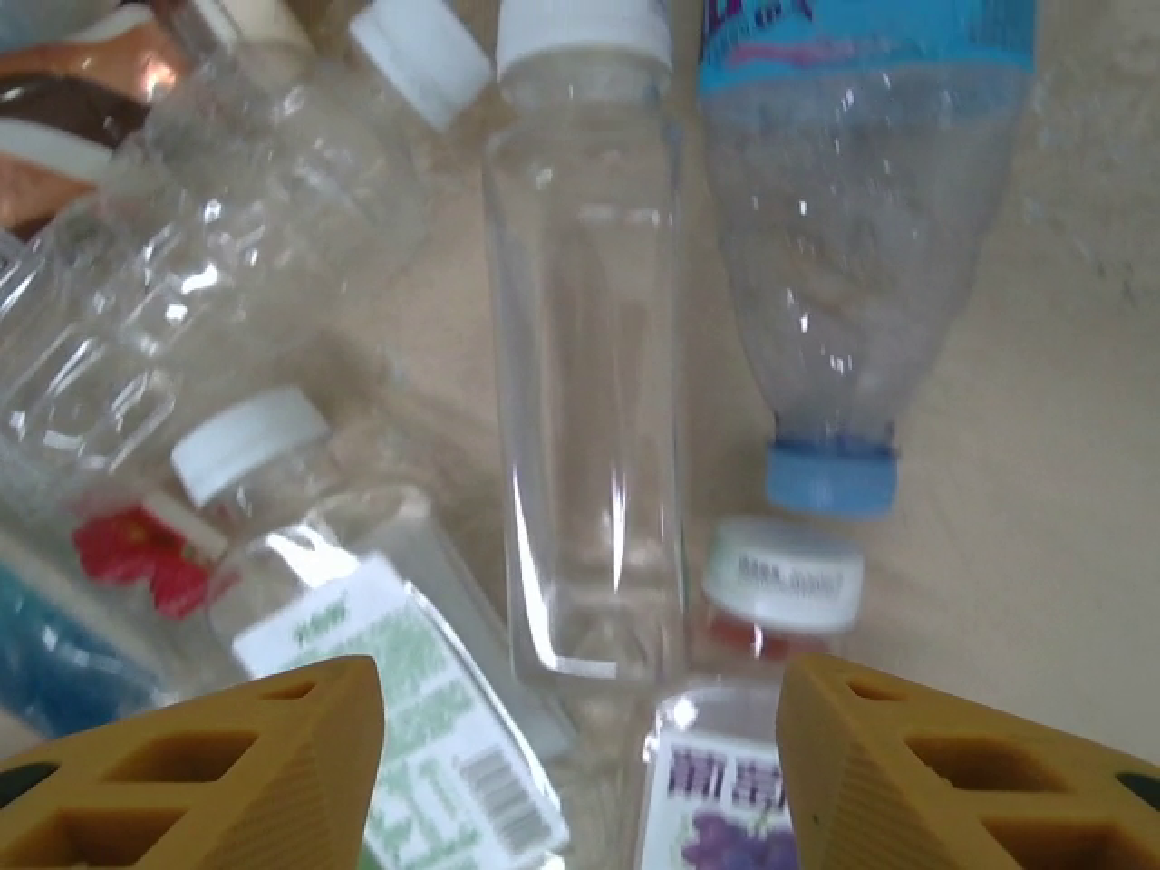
Q1. Does dragging the white cap @ <272, 425> rightward take it away from the middle of the image?
A1. no

Q2. If the robot was trying to centre the white cap @ <272, 425>, did its aim overshoot to the right?
A2. yes

